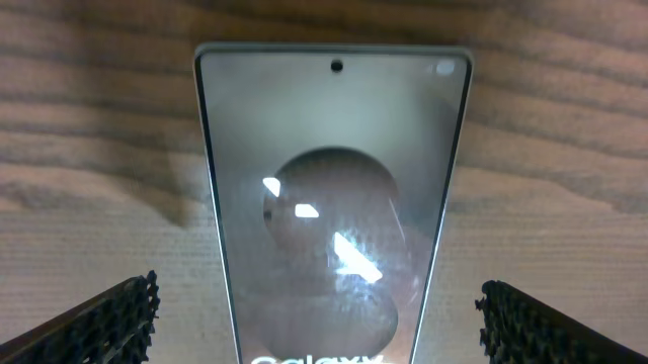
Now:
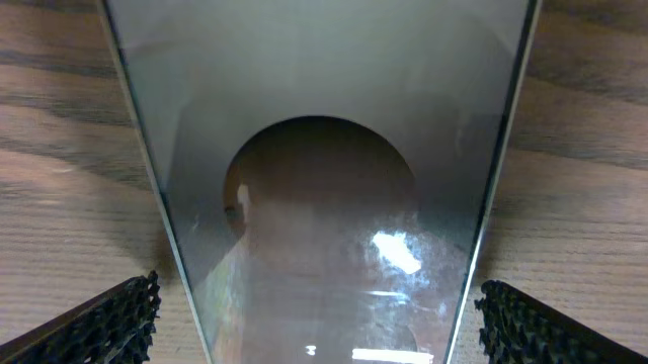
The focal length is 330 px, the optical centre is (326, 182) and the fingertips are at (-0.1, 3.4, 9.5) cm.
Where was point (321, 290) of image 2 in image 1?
[328, 271]
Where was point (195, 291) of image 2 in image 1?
[231, 278]
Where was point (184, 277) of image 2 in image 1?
[223, 267]
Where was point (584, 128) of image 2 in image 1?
[503, 154]
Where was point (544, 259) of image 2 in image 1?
[482, 244]
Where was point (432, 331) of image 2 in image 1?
[409, 300]
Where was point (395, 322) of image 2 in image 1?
[382, 293]
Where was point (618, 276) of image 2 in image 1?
[533, 254]
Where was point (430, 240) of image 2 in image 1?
[408, 230]
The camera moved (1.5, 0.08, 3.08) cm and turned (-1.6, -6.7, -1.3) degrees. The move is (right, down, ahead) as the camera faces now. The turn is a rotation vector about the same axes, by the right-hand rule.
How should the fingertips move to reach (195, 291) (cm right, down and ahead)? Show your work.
Same point in image 1: (231, 278)
Lens distortion: small
Corrected for the turn = (231, 278) rotated by (1.6, 6.7, 1.3) degrees = (270, 264)
Disparity in x = 270 - 195 = 75 px
Pixels from centre = 270 - 326 = -56 px
Depth = (focal length * move right - pixels from centre * move ahead) / disparity = (330 * 1.5 - (-56) * 3.08) / 75 = (495 - (-172.48)) / 75 = 667.48 / 75 = 8.9 cm
Right of the camera = (x - centre x) * depth / focal length = (195 - 326) * 8.9 / 330 = -3.5 cm
Down from the camera = (y - centre y) * depth / focal length = (291 - 182) * 8.9 / 330 = 2.9 cm
From the fingertips = (right, down, depth) - fingertips = (-3.5, 2.9, 8.9) - (-0.1, 3.4, 9.5) = (-3.4, -0.5, -0.6) cm
Would the fingertips close on that exact spot? maybe
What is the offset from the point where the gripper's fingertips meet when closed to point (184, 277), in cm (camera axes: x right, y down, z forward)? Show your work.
Same point in image 1: (223, 267)
Lens distortion: small
Corrected for the turn = (223, 267) rotated by (1.6, 6.7, 1.3) degrees = (263, 253)
Disparity in x = 263 - 184 = 79 px
Pixels from centre = 263 - 326 = -63 px
Depth = (focal length * move right - pixels from centre * move ahead) / disparity = (330 * 1.5 - (-63) * 3.08) / 79 = (495 - (-194.04)) / 79 = 689.04 / 79 = 8.7 cm
Right of the camera = (x - centre x) * depth / focal length = (184 - 326) * 8.7 / 330 = -3.7 cm
Down from the camera = (y - centre y) * depth / focal length = (277 - 182) * 8.7 / 330 = 2.5 cm
From the fingertips = (right, down, depth) - fingertips = (-3.7, 2.5, 8.7) - (-0.1, 3.4, 9.5) = (-3.6, -0.9, -0.8) cm
Would the fingertips close on that exact spot? maybe
